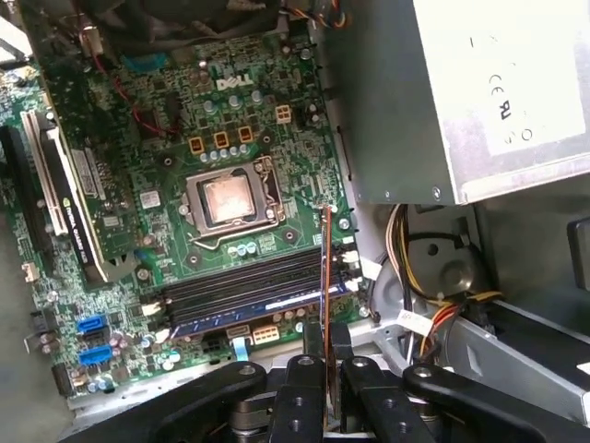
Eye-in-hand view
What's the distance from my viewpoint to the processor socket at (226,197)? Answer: Depth: 26.9 centimeters.
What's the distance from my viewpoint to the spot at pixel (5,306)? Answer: Depth: 24.0 centimeters.
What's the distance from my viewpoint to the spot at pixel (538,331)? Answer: Depth: 21.3 centimeters.
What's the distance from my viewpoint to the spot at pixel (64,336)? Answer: Depth: 26.9 centimeters.
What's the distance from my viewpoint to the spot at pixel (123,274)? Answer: Depth: 23.0 centimeters.
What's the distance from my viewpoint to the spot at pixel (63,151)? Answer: Depth: 19.4 centimeters.
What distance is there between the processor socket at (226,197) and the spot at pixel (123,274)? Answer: They're about 8.7 centimeters apart.
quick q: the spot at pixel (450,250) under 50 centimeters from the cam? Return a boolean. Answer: true
